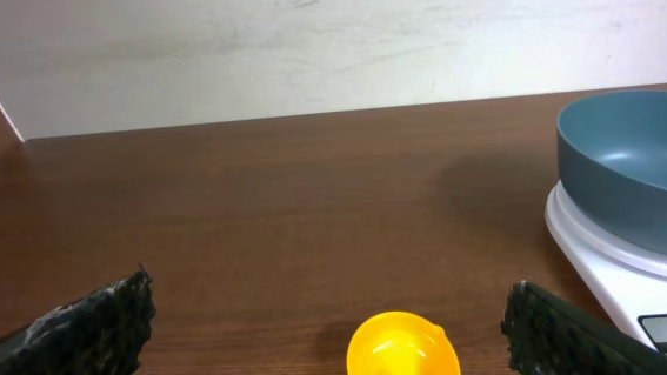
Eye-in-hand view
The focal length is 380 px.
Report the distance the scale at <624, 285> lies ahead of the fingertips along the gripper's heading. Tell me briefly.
About 5.0 inches along the axis.

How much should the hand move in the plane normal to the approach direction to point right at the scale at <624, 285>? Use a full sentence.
Move the gripper 7.8 inches to the right and 4.6 inches down.

